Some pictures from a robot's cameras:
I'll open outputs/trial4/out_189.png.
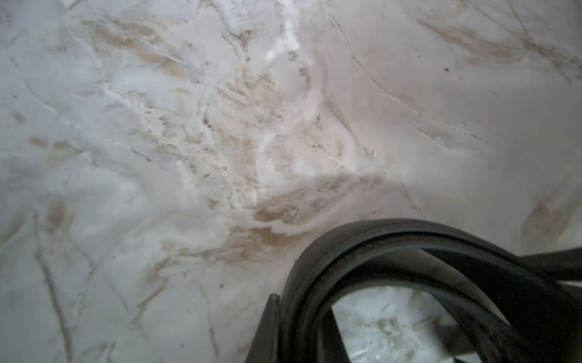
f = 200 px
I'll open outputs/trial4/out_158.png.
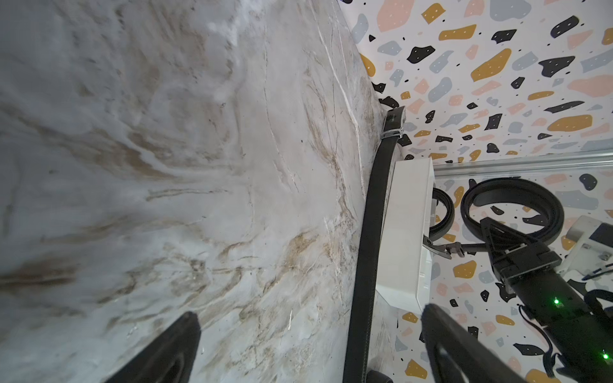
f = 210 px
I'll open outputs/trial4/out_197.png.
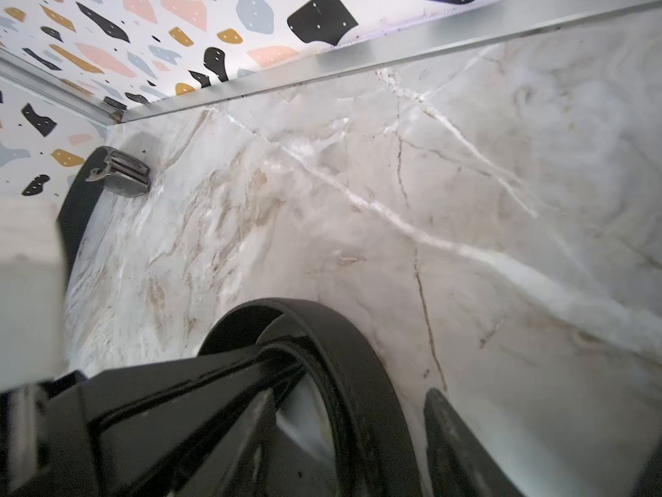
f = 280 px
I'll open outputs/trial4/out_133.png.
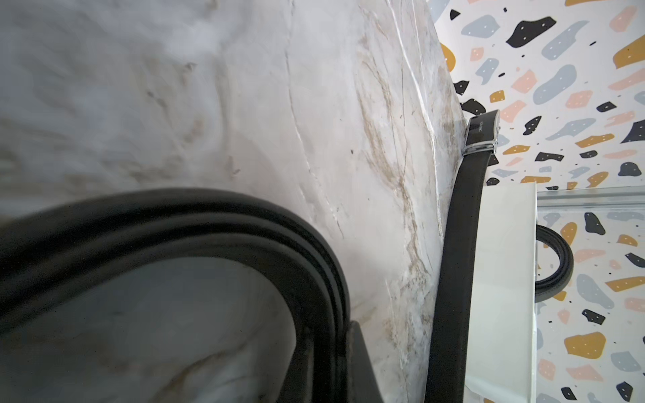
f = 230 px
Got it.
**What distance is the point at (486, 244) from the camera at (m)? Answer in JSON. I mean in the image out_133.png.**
{"value_m": 0.348}

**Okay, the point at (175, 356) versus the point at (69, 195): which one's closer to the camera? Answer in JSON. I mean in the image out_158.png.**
{"value": "point at (175, 356)"}

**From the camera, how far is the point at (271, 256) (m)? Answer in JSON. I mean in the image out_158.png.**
{"value_m": 0.203}

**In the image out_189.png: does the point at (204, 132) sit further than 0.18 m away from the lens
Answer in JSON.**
{"value": false}

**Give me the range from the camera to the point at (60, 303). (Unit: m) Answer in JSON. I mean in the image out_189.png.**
{"value_m": 0.089}

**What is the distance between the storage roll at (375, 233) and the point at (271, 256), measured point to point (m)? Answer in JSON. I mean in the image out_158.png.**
{"value_m": 0.224}

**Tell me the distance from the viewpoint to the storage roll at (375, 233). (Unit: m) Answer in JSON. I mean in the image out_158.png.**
{"value_m": 0.365}

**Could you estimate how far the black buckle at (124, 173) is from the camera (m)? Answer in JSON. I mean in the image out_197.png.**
{"value_m": 0.330}

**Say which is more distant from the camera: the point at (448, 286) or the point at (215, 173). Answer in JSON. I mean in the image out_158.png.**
{"value": "point at (448, 286)"}

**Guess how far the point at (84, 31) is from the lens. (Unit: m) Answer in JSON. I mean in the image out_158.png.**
{"value_m": 0.103}

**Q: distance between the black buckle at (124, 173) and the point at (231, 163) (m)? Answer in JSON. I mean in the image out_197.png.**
{"value_m": 0.167}

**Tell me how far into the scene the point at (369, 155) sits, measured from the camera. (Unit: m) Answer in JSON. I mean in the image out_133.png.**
{"value_m": 0.155}

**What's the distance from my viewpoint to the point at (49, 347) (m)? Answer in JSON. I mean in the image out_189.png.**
{"value_m": 0.085}

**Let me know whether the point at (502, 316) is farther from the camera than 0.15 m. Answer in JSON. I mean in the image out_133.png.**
{"value": true}

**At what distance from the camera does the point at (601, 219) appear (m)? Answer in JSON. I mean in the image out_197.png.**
{"value_m": 0.093}

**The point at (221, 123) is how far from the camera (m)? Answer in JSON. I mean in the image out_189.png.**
{"value_m": 0.113}

